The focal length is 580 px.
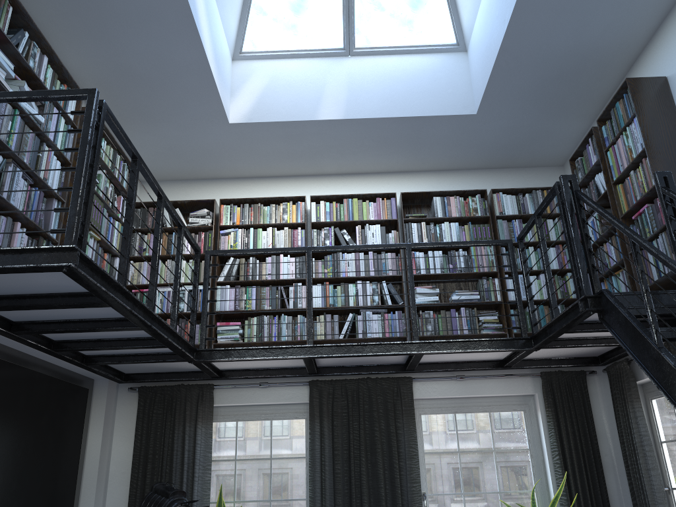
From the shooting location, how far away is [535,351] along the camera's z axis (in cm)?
503

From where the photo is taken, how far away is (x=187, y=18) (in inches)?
160

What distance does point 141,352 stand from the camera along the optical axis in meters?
4.52

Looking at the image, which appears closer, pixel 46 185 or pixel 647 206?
pixel 46 185

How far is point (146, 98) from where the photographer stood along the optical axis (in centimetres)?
489

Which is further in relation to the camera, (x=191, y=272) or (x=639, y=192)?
(x=191, y=272)

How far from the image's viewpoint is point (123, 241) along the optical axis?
10.5 ft

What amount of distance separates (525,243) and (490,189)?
0.79 m

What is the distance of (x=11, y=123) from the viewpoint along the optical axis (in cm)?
329

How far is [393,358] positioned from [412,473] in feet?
3.16

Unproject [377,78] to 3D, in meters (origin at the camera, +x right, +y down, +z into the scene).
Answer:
(0.37, -1.41, 5.43)

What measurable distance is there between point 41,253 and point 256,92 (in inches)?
126

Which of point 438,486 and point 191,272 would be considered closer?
point 438,486

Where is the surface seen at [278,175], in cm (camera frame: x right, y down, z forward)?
(-63, -57, 620)

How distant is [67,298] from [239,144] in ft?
9.21

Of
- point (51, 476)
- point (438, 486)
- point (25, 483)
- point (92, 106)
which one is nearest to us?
point (92, 106)

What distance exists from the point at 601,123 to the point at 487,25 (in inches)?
47.9

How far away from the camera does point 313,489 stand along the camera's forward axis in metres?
4.96

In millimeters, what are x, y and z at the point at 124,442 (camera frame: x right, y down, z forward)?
(-1900, 1892, 5205)

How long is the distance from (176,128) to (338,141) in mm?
1500

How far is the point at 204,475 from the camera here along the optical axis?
4.99 meters

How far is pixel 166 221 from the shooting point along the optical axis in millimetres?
5752

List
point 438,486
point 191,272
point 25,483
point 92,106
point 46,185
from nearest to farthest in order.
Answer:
1. point 92,106
2. point 46,185
3. point 25,483
4. point 438,486
5. point 191,272
